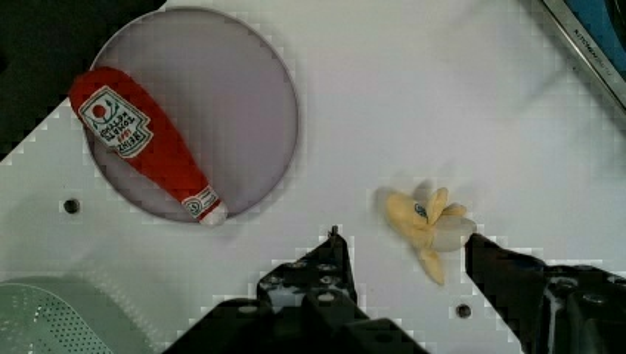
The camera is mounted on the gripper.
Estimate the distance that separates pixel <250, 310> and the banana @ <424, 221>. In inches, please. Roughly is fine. 17 inches.
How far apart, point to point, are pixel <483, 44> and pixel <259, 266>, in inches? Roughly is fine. 15 inches.
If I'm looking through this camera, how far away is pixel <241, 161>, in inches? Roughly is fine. 21 inches.
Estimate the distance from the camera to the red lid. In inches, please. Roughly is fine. Not in frame.
